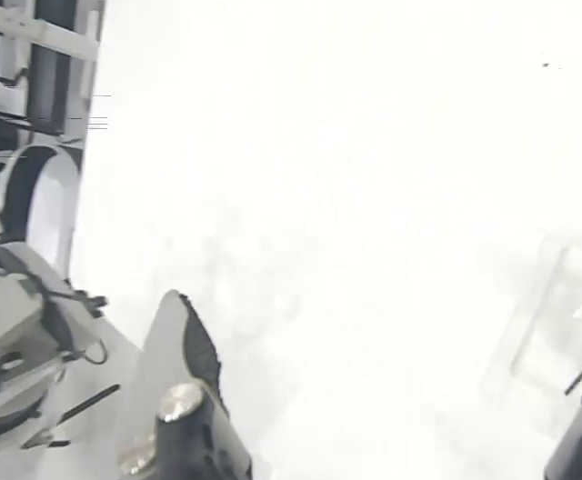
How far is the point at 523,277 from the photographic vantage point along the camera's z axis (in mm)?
212

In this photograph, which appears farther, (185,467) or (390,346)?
(390,346)

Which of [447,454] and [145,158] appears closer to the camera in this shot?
[447,454]

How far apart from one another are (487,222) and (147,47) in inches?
17.18

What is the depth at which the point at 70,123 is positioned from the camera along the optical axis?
250.2 cm

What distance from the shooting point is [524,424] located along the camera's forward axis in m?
0.205

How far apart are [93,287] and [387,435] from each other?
0.461 meters

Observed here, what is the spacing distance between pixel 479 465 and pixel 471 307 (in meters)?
0.101

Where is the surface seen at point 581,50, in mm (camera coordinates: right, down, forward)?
(155, -106, 188)

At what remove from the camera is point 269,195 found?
1.262 feet

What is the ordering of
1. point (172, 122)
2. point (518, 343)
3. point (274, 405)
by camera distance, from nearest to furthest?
point (518, 343), point (274, 405), point (172, 122)

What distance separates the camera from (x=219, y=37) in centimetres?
43.1

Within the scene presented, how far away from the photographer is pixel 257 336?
0.397 meters

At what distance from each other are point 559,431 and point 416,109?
22.5 cm

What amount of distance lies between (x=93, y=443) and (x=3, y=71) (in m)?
1.913

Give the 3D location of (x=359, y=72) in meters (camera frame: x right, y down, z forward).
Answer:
(0.053, -0.124, 0.308)

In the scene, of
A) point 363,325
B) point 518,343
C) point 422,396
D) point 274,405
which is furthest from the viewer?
point 274,405

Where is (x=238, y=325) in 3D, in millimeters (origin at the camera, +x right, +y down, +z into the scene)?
(-42, 82, 417)

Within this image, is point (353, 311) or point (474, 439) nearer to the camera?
point (474, 439)

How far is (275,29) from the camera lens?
14.75 inches

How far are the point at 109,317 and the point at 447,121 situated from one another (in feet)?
1.597

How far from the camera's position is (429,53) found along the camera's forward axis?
0.858 ft

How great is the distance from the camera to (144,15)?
531 millimetres
